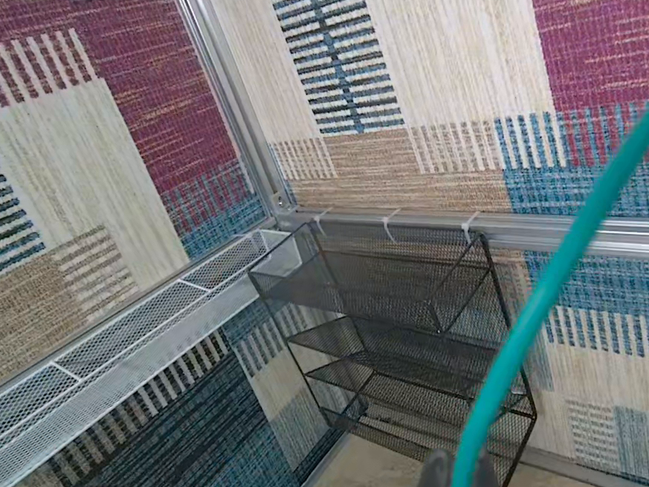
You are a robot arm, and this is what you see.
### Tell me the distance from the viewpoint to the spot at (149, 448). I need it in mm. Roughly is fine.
799 mm

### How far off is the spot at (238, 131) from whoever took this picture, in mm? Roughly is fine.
842 mm

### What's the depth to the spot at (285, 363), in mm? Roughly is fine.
940 mm

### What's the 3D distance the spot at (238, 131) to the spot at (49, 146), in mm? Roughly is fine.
244 mm

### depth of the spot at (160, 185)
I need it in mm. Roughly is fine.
782 mm

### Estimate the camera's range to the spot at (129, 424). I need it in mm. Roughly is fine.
781 mm

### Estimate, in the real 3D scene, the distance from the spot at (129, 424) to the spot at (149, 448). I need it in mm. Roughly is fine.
46 mm

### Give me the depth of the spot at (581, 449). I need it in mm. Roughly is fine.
693 mm

